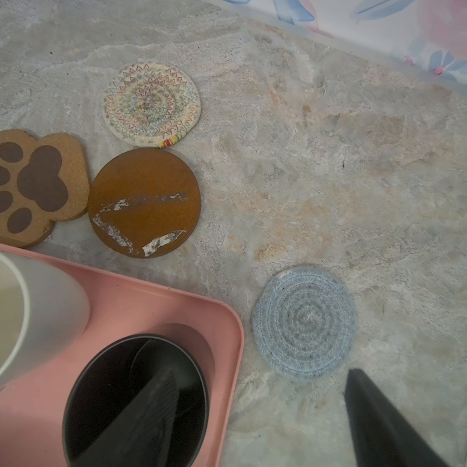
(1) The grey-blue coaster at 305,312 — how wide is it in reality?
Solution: 10.6 cm.
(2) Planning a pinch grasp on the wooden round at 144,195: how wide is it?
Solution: 11.1 cm.
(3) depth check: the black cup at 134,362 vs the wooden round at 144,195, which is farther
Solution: The wooden round.
